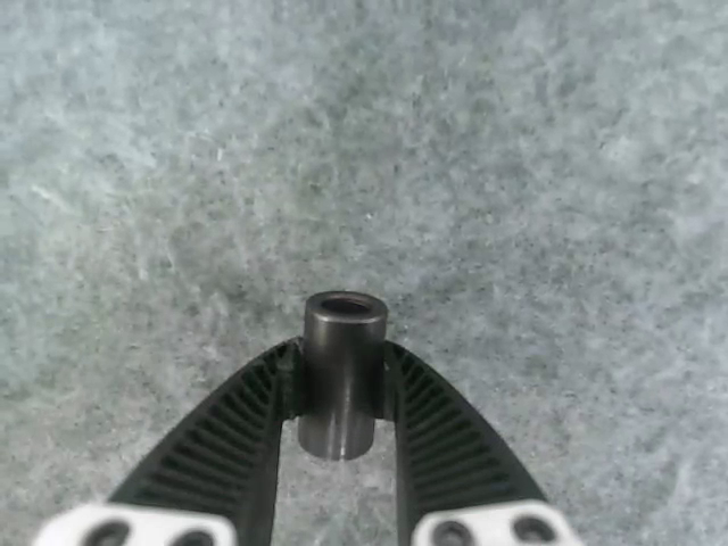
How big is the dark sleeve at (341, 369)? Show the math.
True size ≈ 3.8 cm
Endpoints: (338, 460), (345, 292)
Size in pixels = √((345 − 338)² + (460 − 292)²) = 168 px
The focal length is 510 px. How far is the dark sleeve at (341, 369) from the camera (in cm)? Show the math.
Distance from the camera = focal length × true size / size in pixels = 510 × 3.8 / 168 = 11.5 cm
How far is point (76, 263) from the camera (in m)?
0.14
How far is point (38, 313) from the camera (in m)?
0.14
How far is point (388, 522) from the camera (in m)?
0.14
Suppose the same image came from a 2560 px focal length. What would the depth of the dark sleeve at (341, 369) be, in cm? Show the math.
Distance from the camera = focal length × true size / size in pixels = 2560 × 3.8 / 168 = 57.9 cm
